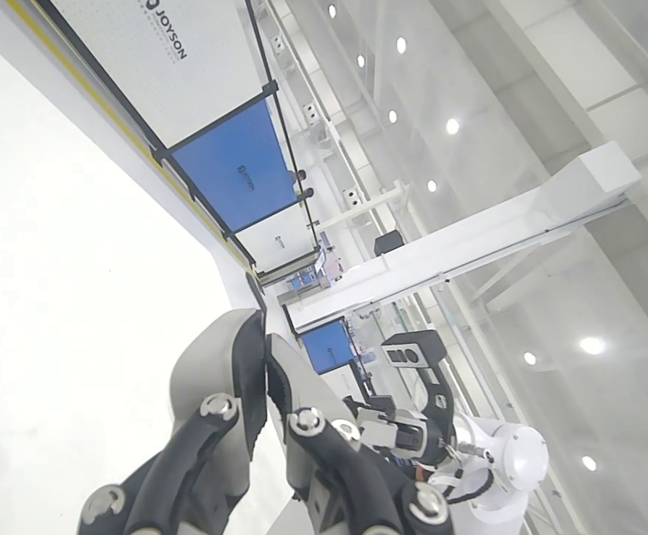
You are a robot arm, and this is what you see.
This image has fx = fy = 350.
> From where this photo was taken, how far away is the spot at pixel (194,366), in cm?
about 9.6 centimetres
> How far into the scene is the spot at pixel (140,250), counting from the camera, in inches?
about 16.7 inches
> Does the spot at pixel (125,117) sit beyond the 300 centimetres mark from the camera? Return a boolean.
false
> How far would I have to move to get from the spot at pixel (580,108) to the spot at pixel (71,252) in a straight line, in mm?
about 4147 millimetres
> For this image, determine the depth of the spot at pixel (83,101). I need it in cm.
about 157.9 centimetres
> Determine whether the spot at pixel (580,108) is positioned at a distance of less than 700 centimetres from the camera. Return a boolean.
true
